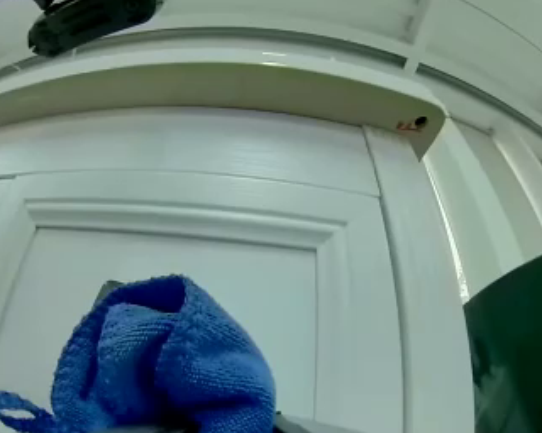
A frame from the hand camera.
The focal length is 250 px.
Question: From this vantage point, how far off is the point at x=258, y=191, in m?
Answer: 0.175 m.

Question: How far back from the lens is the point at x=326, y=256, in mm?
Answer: 155 mm.

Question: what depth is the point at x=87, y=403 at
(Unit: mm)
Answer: 64 mm.

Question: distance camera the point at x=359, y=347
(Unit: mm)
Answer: 122 mm.

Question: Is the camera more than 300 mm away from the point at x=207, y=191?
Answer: No.

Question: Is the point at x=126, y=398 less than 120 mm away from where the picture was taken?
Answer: Yes.

